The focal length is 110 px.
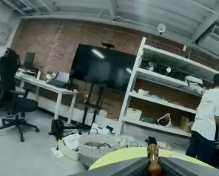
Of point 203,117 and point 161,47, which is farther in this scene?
point 161,47

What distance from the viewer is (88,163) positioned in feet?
3.853

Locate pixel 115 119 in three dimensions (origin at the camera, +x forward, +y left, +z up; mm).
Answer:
(2639, -108, -727)

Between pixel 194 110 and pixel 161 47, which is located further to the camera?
pixel 161 47

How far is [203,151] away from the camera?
2.985 ft

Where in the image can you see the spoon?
[154,164]

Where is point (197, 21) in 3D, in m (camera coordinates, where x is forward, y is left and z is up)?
(1.928, -1.868, 1.662)

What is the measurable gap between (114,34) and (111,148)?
2.701 meters

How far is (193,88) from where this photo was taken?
63.23 inches

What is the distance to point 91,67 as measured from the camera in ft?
8.013

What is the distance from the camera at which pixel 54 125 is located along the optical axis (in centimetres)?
203.6

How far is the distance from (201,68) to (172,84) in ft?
2.317

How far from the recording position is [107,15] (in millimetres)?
3015

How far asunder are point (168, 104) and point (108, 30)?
2445mm

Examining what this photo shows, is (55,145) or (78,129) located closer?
(55,145)

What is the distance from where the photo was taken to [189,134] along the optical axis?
1.522m

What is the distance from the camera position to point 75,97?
280.2cm

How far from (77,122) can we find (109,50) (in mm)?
1833
